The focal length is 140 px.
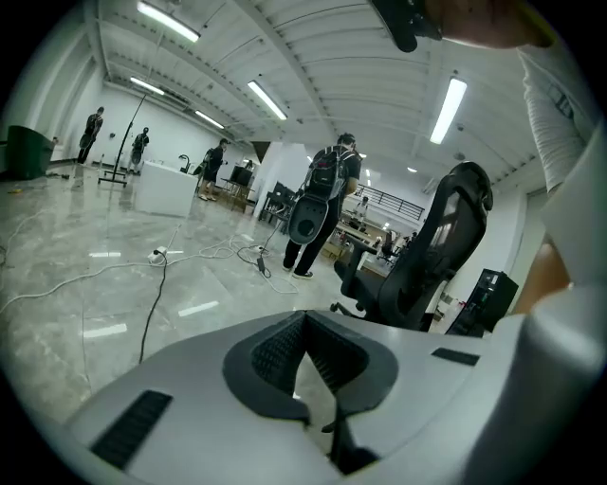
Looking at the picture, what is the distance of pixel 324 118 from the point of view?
2.585m

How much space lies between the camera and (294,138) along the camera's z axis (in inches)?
155.47

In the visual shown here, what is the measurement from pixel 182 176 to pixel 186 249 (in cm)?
122.7

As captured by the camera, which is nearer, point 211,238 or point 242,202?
point 211,238

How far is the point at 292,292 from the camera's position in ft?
3.992

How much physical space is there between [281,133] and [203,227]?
13.664ft

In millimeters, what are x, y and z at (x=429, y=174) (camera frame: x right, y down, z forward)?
(2907, -1567, 2532)

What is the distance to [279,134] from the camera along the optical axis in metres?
4.049

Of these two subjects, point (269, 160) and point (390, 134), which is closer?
point (390, 134)

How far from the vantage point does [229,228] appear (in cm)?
219.2

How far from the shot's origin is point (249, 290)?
98.7 centimetres

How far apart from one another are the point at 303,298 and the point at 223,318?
2.240ft

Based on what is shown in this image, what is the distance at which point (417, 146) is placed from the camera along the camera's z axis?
6.806 feet

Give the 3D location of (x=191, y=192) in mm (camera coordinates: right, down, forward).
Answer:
(-1649, -718, 1716)

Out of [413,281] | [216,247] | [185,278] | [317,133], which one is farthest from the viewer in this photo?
[317,133]

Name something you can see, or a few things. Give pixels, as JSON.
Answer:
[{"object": "backpack", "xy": [328, 203]}]

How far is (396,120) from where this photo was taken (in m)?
1.888

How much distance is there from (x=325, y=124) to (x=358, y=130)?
0.777 metres
